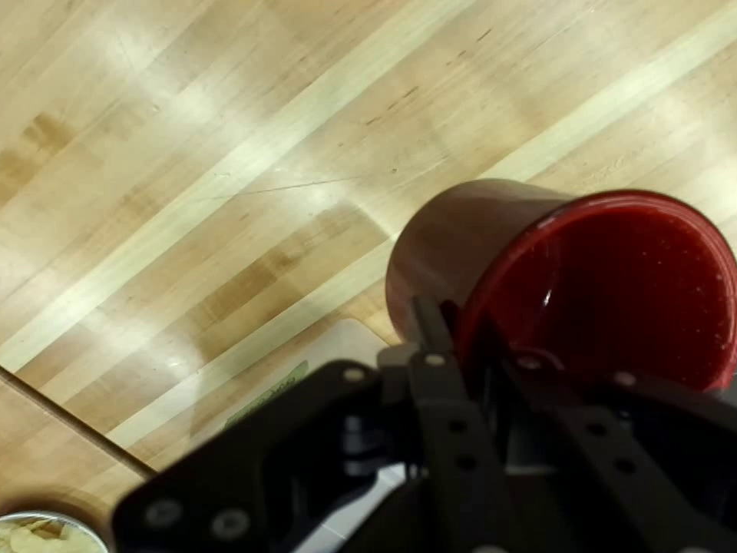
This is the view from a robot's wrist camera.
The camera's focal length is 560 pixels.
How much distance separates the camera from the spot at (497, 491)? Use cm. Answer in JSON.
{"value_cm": 8.0}

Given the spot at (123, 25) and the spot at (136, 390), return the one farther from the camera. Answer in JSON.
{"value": "spot at (136, 390)"}

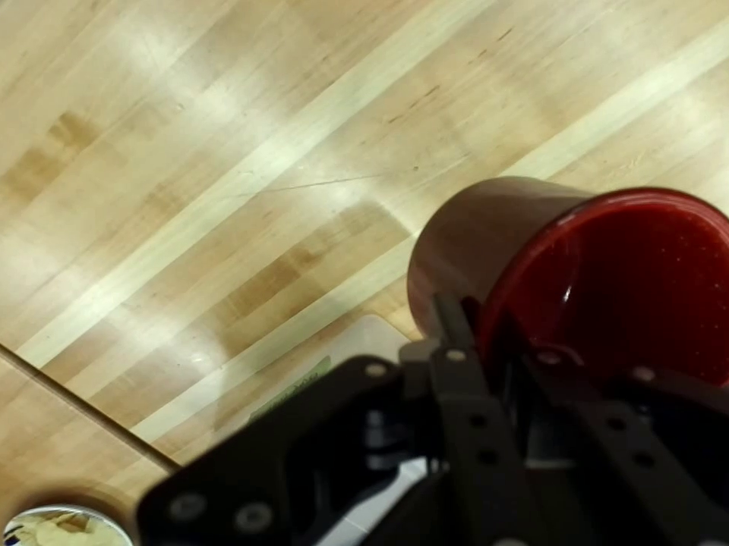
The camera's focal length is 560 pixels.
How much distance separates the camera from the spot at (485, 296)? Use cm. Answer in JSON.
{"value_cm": 14.9}

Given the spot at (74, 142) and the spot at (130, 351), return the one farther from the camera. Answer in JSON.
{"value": "spot at (130, 351)"}

